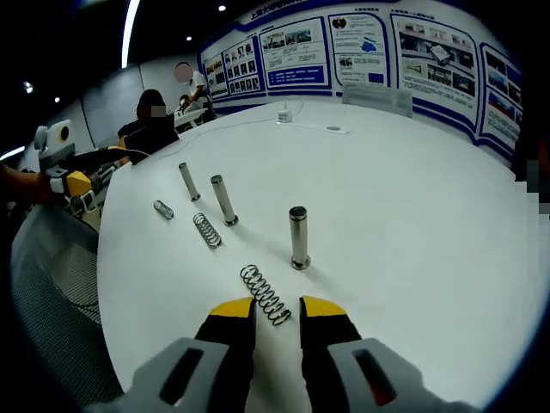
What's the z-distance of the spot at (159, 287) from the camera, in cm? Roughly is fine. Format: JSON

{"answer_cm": 14}

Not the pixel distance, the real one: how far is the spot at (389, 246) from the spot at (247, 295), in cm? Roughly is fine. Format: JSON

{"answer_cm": 14}

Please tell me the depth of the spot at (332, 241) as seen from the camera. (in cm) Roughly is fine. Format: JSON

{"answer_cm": 16}

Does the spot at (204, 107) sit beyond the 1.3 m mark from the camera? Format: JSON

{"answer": true}

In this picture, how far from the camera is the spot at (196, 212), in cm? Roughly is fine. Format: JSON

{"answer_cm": 22}

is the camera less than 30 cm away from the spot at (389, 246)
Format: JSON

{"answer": true}

